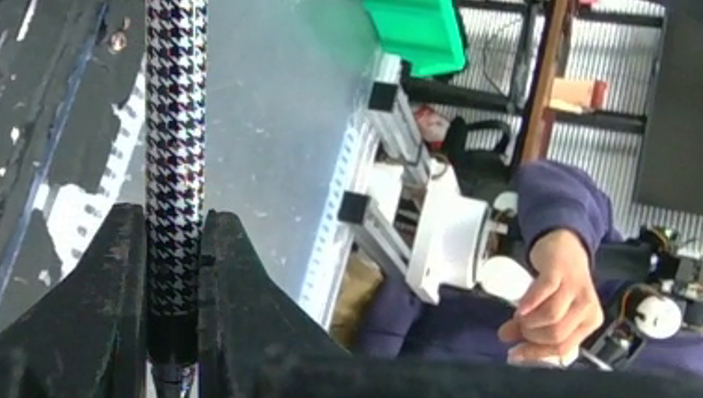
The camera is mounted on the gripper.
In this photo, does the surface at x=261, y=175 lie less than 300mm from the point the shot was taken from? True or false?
false
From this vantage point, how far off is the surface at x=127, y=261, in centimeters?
That's 10.4cm.
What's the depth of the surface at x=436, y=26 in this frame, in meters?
0.752m.
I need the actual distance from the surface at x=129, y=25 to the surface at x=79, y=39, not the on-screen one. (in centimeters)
Estimated: 3.4cm.
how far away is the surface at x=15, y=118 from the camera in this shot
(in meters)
Estimated at 0.310m.
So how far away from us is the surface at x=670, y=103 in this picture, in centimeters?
The depth is 286.6cm.
